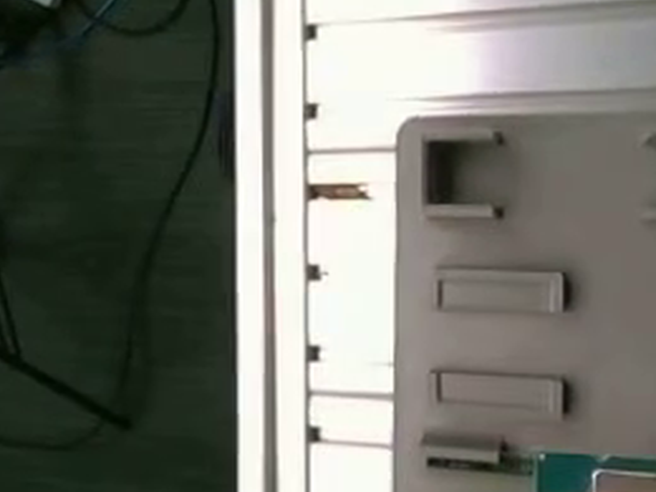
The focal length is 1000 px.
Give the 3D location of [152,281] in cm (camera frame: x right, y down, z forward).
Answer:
(-23.2, 4.6, 130.6)

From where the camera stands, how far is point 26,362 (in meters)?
1.339

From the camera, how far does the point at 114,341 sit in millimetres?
1319

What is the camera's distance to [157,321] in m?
1.306

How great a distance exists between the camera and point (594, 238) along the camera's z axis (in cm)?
35.8

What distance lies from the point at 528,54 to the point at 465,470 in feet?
0.512

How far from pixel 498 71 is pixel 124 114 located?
98.2 cm

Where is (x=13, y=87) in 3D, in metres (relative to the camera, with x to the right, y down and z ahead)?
(-0.436, -0.221, 1.339)

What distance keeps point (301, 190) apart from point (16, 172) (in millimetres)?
1040

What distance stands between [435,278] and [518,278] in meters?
0.028

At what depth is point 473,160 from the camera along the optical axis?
0.365 m

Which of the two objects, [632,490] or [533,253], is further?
[533,253]

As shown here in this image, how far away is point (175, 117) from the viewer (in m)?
1.295

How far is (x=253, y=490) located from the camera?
397 millimetres

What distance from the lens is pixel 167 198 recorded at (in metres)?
1.298
